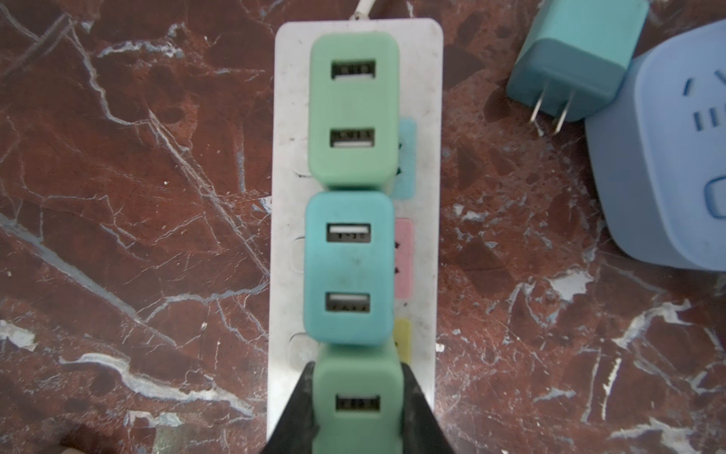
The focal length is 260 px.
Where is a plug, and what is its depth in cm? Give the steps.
Pixel: (349, 218)
Endpoints: (304, 266), (394, 268)
Apparent span = √((394 − 304)² + (268 − 266)²) = 90 px
Real span ≈ 2.5 cm
Distance from the camera = focal length × real span ÷ apparent span = 260 × 2.5 ÷ 90 = 7.2 cm
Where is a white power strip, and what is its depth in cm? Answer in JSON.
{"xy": [417, 33], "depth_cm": 11.5}
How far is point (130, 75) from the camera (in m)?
0.157
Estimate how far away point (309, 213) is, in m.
0.072
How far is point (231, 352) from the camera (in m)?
0.153
